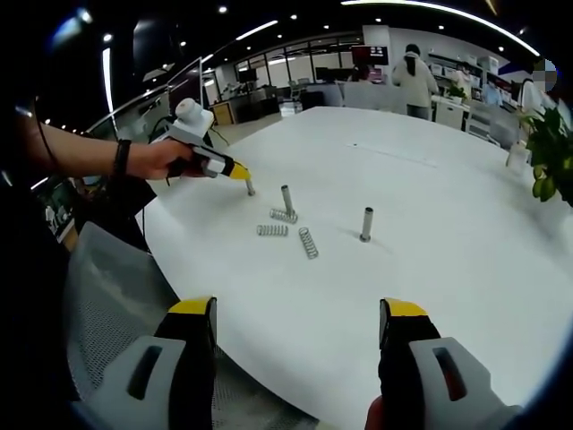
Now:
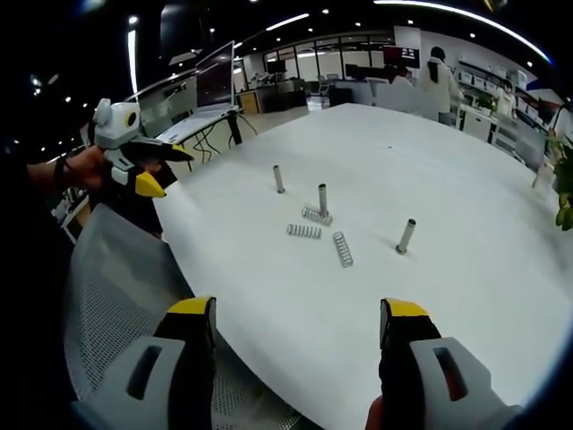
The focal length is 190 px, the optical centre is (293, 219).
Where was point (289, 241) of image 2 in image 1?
[259, 242]
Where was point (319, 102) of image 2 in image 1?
[292, 108]
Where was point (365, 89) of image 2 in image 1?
[335, 90]
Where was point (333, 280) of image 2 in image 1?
[301, 272]
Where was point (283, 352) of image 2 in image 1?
[260, 342]
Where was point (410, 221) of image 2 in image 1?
[367, 209]
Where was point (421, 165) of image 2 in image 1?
[386, 158]
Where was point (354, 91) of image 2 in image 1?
[325, 94]
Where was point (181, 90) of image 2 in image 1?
[155, 106]
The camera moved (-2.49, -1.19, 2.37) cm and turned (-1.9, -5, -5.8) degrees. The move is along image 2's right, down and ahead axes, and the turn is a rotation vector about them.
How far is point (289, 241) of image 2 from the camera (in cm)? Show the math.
Match in image 1: (259, 242)
Lens distortion: small
Without the rotation = (259, 242) rotated by (1.9, 5, 5.8) degrees = (274, 233)
Shift in x = 274 - 289 = -15 px
Pixels from centre = 274 - 293 = -19 px
Depth = (focal length * move right - pixels from centre * move ahead) / shift = (190 * (-2.49) - (-19) * 2.37) / (-15) = (-473.1 - (-45.03)) / (-15) = -428.07 / (-15) = 28.5 cm
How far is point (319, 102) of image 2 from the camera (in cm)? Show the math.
Match in image 1: (292, 108)
Lens distortion: too large to triangulate
Depth ~ 461.9 cm
